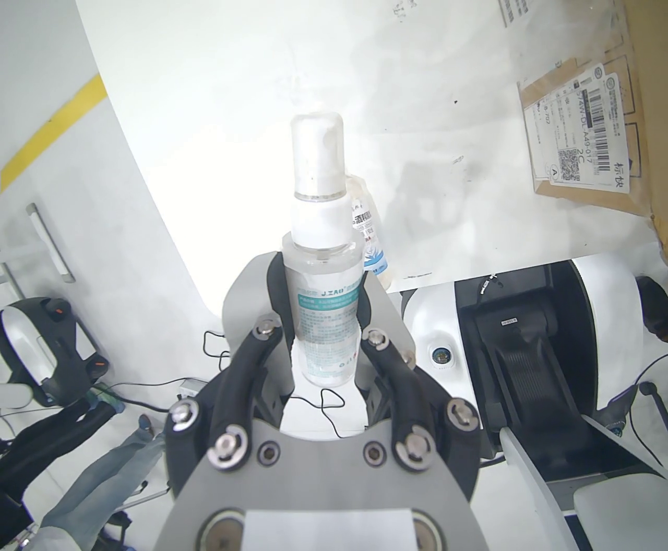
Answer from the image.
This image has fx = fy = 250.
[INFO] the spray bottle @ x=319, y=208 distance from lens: 10 cm
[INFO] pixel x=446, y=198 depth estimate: 30 cm
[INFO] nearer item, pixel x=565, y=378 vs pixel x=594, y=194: Pixel x=594, y=194
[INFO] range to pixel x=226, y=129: 33 cm
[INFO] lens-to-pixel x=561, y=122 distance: 20 cm
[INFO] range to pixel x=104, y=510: 119 cm
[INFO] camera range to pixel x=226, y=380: 8 cm
